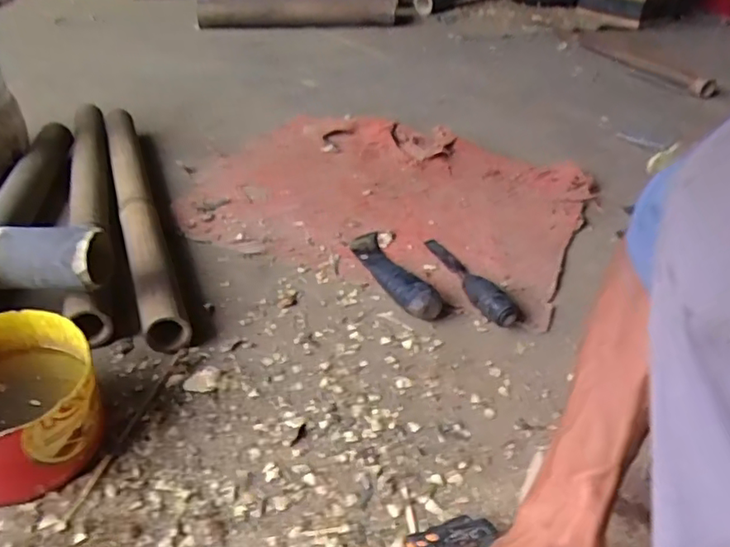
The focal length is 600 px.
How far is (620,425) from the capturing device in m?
0.356

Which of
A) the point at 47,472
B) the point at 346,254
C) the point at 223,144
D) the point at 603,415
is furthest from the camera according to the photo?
the point at 223,144

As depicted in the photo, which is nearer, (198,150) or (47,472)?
(47,472)

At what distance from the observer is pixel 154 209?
849 millimetres

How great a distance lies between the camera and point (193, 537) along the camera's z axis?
0.503 meters

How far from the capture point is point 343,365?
672 millimetres

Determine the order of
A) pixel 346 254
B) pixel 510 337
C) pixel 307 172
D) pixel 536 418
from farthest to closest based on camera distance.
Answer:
1. pixel 307 172
2. pixel 346 254
3. pixel 510 337
4. pixel 536 418

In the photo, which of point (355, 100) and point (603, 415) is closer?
point (603, 415)

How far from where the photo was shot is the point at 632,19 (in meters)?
1.525

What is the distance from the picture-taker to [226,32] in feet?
5.287

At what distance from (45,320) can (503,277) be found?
1.742 ft

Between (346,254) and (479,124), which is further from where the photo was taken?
(479,124)

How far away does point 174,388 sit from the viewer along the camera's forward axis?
0.628m

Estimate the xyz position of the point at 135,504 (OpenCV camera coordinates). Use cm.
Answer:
(-20.4, 20.5, 52.4)

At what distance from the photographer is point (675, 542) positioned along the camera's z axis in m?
0.294

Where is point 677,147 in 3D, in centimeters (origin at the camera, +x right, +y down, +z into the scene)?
(51.1, -20.7, 101.2)

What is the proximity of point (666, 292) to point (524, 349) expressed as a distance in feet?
1.575

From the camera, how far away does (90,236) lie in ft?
2.028

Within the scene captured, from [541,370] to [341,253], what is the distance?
0.301 metres

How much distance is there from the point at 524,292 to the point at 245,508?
1.416 ft

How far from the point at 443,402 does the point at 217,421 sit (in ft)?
0.771

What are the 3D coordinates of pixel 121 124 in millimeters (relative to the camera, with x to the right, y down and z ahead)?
(-443, -271, 1071)

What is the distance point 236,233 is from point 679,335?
69.2 centimetres
